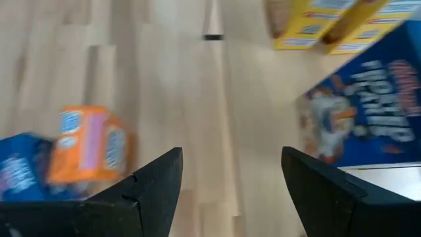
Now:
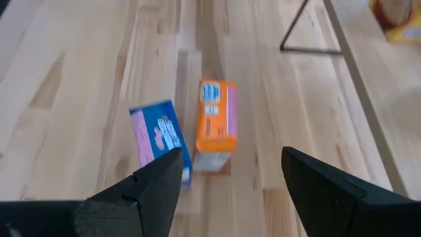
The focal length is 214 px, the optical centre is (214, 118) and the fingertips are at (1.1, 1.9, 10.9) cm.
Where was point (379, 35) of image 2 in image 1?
[266, 42]
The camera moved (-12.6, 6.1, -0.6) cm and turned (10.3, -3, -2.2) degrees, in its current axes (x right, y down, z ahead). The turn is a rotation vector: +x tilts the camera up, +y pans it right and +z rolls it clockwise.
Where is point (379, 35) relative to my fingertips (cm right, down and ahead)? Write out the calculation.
In image 1: (266, 42)
Lens distortion: small
Corrected for the turn = (266, 42) rotated by (-10.3, 3, 2.2) degrees = (278, 85)
Disparity in x = 278 - 379 = -101 px
Pixels from centre = 278 - 214 = 64 px
Depth = (focal length · move right - pixels from centre · move ahead) / disparity = (214 · (-12.6) - 64 · (-0.6)) / (-101) = (-2696.4 - (-38.4)) / (-101) = -2658 / (-101) = 26.3 cm
Right of the camera ≈ 20.6 cm
Down from the camera ≈ -10.4 cm
Offset = (right, down, depth) - fingertips = (20.6, -10.4, 26.3) - (1.1, 1.9, 10.9) = (19.5, -12.3, 15.4) cm
Between the fingers? no
